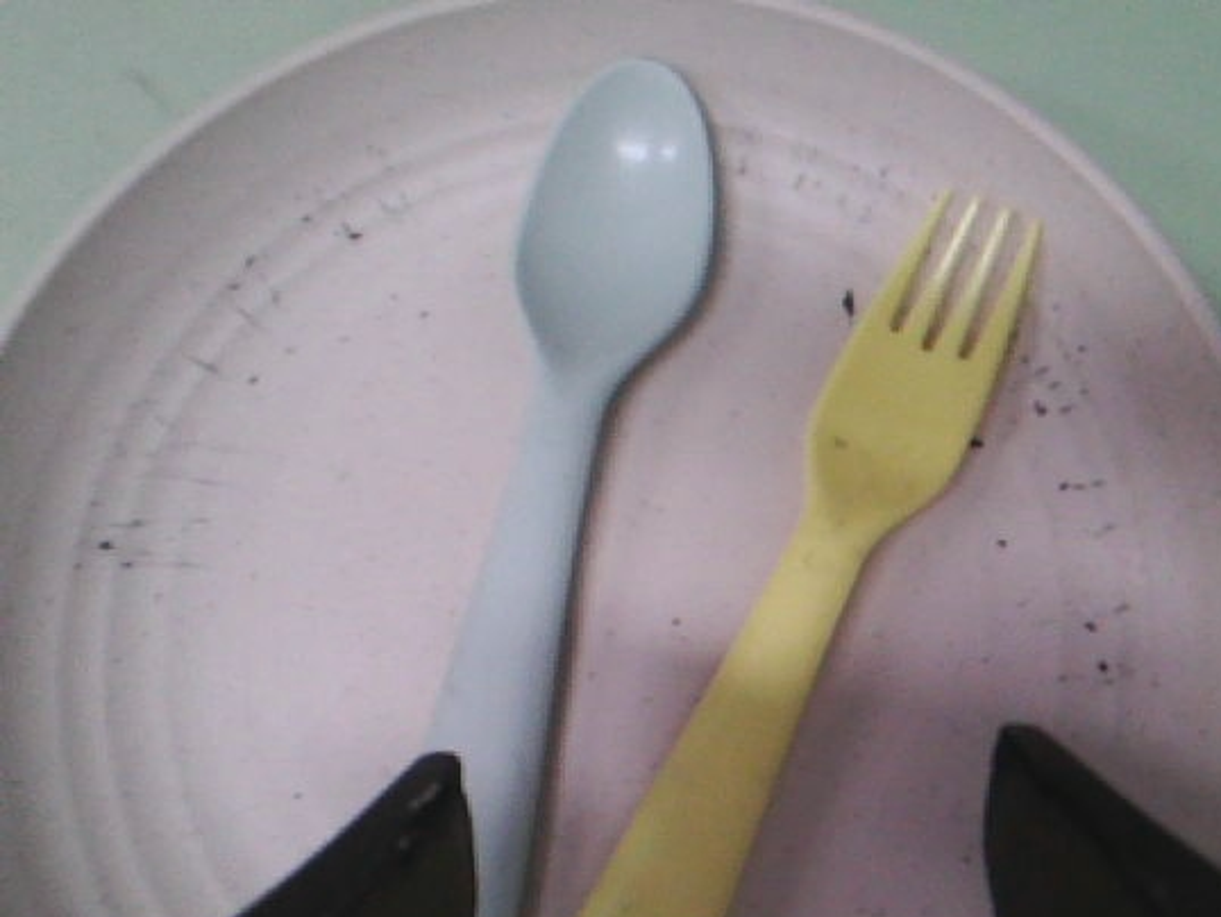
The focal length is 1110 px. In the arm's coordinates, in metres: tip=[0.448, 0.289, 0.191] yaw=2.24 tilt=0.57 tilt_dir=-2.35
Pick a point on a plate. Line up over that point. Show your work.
Plate: at (264, 368)
Going straight down, the gripper lands at: (772, 804)
Offset right in the picture ~ -0.082 m
Offset up in the picture ~ 0.072 m
Picture right, in the arm's axes = (cos(yaw), sin(yaw)) = (cos(2.24), sin(2.24)) = (-0.620, 0.784)
Picture up, in the arm's axes = (-sin(yaw), cos(yaw)) = (-0.784, -0.620)
Move = offset right * picture right + offset up * picture up = -0.082 * (-0.620, 0.784) + 0.072 * (-0.784, -0.620) = (-0.006, -0.109) m
Target = tip + move = (0.448, 0.289) + (-0.006, -0.109) = (0.442, 0.180) m
Distance to move = sqrt((-0.006)**2 + (-0.109)**2) = 0.109 m
Lined up before the move (within 0.02 m)? 0.109 >= 0.02, so no
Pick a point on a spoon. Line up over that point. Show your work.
Spoon: at (613, 259)
Going straight down, the gripper lands at: (772, 804)
Offset right in the picture ~ -0.023 m
Offset up in the picture ~ 0.086 m
Picture right, in the arm's axes = (cos(yaw), sin(yaw)) = (cos(2.24), sin(2.24)) = (-0.620, 0.784)
Picture up, in the arm's axes = (-sin(yaw), cos(yaw)) = (-0.784, -0.620)
Move = offset right * picture right + offset up * picture up = -0.023 * (-0.620, 0.784) + 0.086 * (-0.784, -0.620) = (-0.053, -0.071) m
Target = tip + move = (0.448, 0.289) + (-0.053, -0.071) = (0.395, 0.218) m
Distance to move = sqrt((-0.053)**2 + (-0.071)**2) = 0.089 m
Lined up before the move (within 0.02 m)? 0.089 >= 0.02, so no
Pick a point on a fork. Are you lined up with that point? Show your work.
Fork: at (911, 384)
Going straight down, the gripper lands at: (772, 804)
Offset right in the picture ~ 0.024 m
Offset up in the picture ~ 0.064 m
Picture right, in the arm's axes = (cos(yaw), sin(yaw)) = (cos(2.24), sin(2.24)) = (-0.620, 0.784)
Picture up, in the arm's axes = (-sin(yaw), cos(yaw)) = (-0.784, -0.620)
Move = offset right * picture right + offset up * picture up = 0.024 * (-0.620, 0.784) + 0.064 * (-0.784, -0.620) = (-0.065, -0.021) m
Target = tip + move = (0.448, 0.289) + (-0.065, -0.021) = (0.383, 0.268) m
Distance to move = sqrt((-0.065)**2 + (-0.021)**2) = 0.068 m
Lined up (within 0.02 m)? 0.068 >= 0.02, so no
